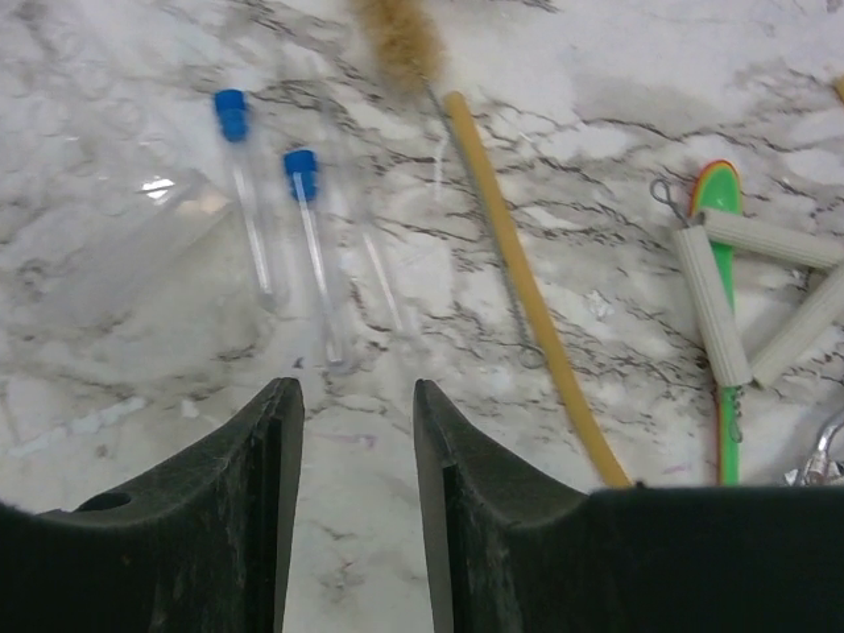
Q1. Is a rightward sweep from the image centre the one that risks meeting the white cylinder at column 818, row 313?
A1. Yes

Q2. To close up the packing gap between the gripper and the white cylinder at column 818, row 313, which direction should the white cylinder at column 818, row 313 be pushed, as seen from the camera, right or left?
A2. Left

